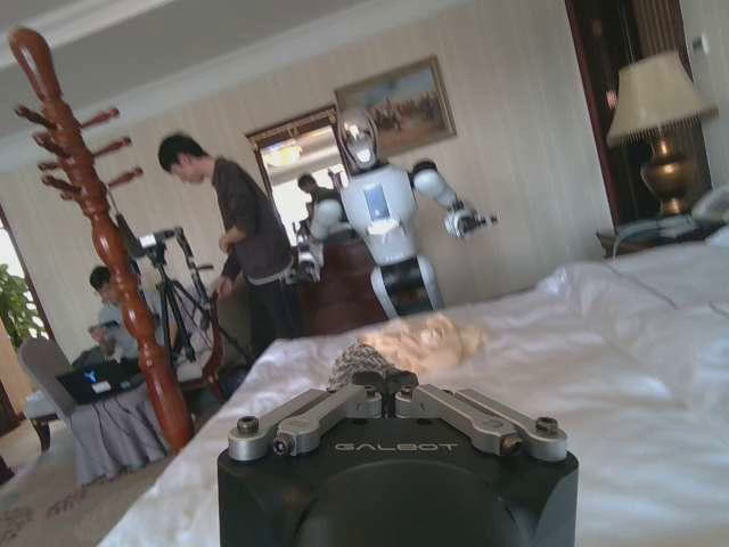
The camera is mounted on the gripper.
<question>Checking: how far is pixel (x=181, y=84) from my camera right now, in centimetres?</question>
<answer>357.4 centimetres</answer>
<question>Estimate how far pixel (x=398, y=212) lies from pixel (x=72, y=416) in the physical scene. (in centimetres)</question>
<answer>224.2 centimetres</answer>
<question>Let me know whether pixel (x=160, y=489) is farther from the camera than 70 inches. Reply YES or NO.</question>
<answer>NO</answer>
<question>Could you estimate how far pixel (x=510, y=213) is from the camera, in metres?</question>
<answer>3.467 metres</answer>
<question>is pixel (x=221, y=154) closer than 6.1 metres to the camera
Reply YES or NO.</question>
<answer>YES</answer>
